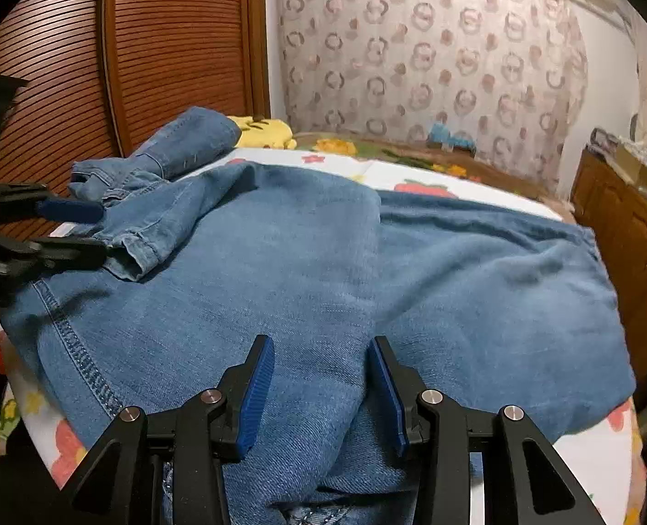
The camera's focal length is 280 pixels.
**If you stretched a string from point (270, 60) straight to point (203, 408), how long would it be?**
Looks like 90.8 inches.

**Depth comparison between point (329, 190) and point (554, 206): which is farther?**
The more distant is point (554, 206).

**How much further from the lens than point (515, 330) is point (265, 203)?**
About 3.6 inches.

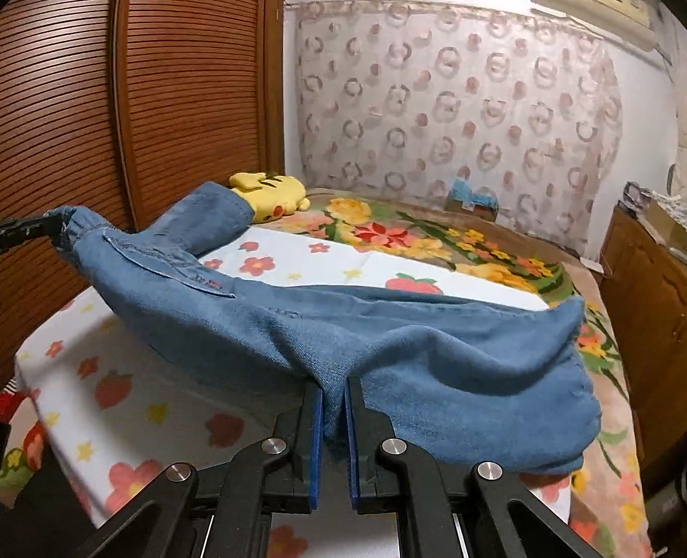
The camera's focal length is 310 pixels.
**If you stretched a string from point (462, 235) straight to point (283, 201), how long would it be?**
Looks like 27.7 inches.

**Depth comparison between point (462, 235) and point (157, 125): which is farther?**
The more distant is point (462, 235).

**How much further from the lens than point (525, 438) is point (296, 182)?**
About 44.8 inches.

